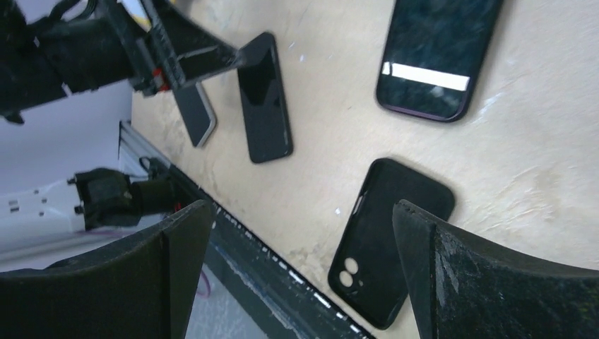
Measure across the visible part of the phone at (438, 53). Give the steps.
Actual size: about 7.5 cm
Opposite edges: (386, 41), (481, 63)
Size in pixels = sqrt((481 - 386)^2 + (63 - 41)^2) = 98 px
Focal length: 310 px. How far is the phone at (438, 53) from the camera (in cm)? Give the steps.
Distance = focal length * actual size / size in pixels = 310 * 7.5 / 98 = 23.7 cm
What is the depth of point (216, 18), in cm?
42.1
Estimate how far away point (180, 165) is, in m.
0.540
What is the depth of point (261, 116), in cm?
36.5
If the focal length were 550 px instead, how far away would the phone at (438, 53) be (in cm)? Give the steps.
Distance = focal length * actual size / size in pixels = 550 * 7.5 / 98 = 42.1 cm
